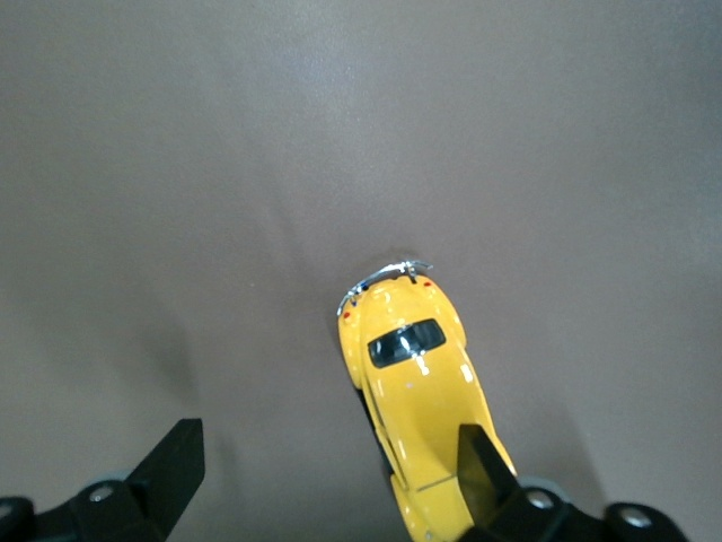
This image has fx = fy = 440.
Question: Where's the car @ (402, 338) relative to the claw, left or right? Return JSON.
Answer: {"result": "right"}

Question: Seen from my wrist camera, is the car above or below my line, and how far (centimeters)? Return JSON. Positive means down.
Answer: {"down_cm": -3.8}

